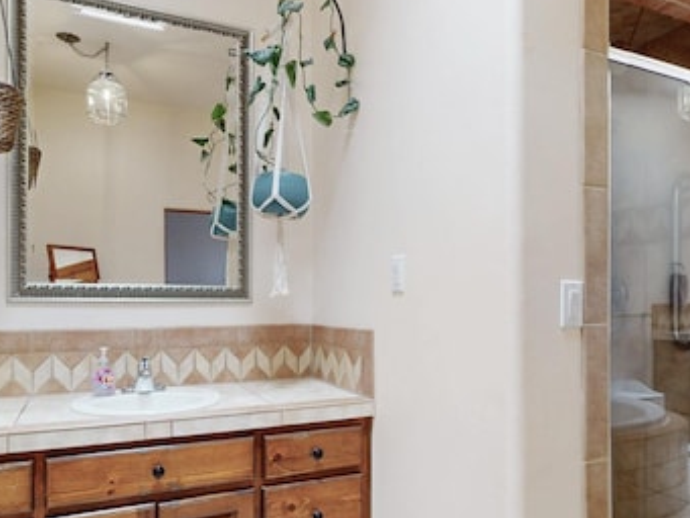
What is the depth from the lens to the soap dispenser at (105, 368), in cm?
202.2
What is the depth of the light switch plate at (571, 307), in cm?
135.6
